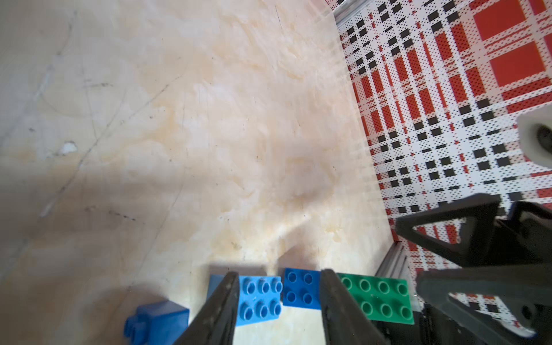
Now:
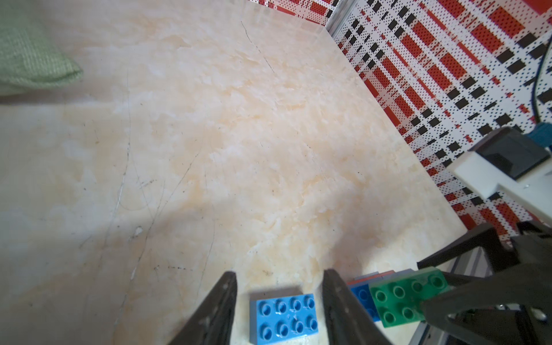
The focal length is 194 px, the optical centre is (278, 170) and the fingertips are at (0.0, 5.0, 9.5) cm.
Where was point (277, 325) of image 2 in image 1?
[242, 306]
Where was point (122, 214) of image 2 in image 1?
[42, 112]
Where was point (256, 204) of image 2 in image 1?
[237, 165]
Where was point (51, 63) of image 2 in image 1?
out of view
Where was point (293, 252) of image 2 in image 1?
[265, 229]
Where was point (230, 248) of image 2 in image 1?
[198, 207]
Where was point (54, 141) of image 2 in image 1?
out of view
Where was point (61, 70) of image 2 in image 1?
out of view
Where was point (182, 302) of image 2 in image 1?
[121, 264]
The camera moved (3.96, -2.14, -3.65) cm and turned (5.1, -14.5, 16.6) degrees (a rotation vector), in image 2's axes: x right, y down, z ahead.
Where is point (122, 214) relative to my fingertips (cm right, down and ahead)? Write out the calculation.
In image 1: (42, 112)
Lens distortion: small, but non-square pixels can throw off triangulation
Estimated depth ~ 17.6 cm
Right of the camera ~ -14.3 cm
Down from the camera ~ 3.7 cm
From the fingertips = (right, down, depth) - fingertips = (-14.3, 3.7, 17.6) - (0.0, 5.0, 9.5) = (-14.3, -1.3, 8.1) cm
Between the fingers? no
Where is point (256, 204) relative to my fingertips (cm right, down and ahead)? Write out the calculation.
In image 1: (237, 165)
Lens distortion: small
Corrected for the turn = (237, 165) rotated by (-5.1, 14.5, -16.6) degrees = (289, 187)
Disparity in x = 289 - 256 = 33 px
Pixels from centre = 289 - 278 = 11 px
Depth = (focal length * move right - pixels from centre * move ahead) / disparity = (194 * 3.96 - 11 * (-3.65)) / 33 = (768.24 - (-40.15)) / 33 = 808.39 / 33 = 24.5 cm
Right of the camera ~ -2.9 cm
Down from the camera ~ 4.0 cm
From the fingertips = (right, down, depth) - fingertips = (-2.9, 4.0, 24.5) - (0.0, 5.0, 9.5) = (-2.9, -1.0, 15.0) cm
Between the fingers? no
